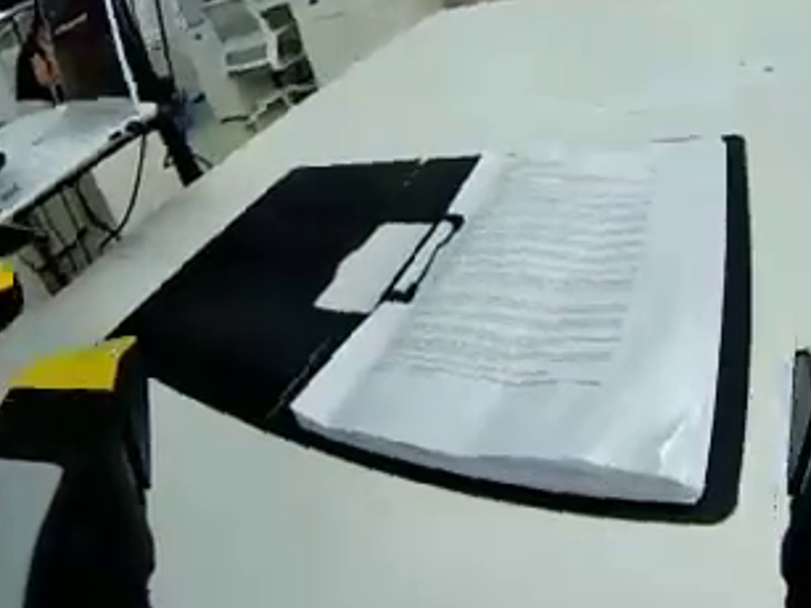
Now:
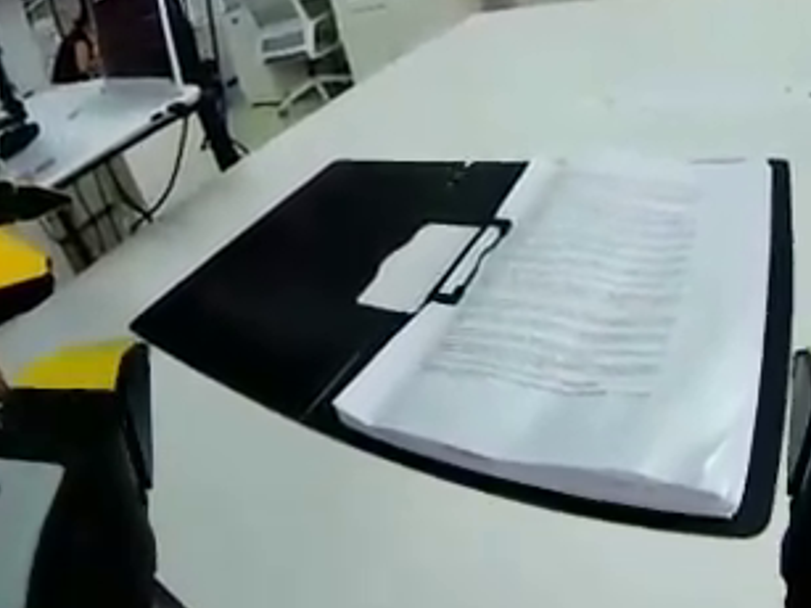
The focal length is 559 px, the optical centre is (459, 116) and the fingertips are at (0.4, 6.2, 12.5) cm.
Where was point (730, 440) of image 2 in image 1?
[687, 424]
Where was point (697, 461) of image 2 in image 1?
[652, 448]
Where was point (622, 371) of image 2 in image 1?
[574, 360]
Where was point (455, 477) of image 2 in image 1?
[413, 474]
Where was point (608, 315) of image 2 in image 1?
[562, 304]
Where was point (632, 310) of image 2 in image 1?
[585, 298]
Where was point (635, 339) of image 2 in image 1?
[588, 327]
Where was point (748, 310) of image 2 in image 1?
[704, 292]
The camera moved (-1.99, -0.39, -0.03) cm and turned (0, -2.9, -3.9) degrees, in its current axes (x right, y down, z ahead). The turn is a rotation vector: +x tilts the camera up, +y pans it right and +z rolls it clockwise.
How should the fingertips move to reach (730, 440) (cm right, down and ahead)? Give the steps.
In image 1: (687, 424)
Lens distortion: too large to triangulate
Depth by eye: about 19.4 cm
Right of the camera: about 11.9 cm
Down from the camera: about 14.2 cm
Offset = (right, down, depth) - fingertips = (11.9, 14.2, 19.4) - (0.4, 6.2, 12.5) = (11.5, 8.0, 6.9) cm
Between the fingers? no
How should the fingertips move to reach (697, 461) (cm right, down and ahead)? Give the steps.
In image 1: (652, 448)
Lens distortion: too large to triangulate
Depth by eye: about 18.8 cm
Right of the camera: about 10.1 cm
Down from the camera: about 14.6 cm
Offset = (right, down, depth) - fingertips = (10.1, 14.6, 18.8) - (0.4, 6.2, 12.5) = (9.7, 8.4, 6.3) cm
Between the fingers? no
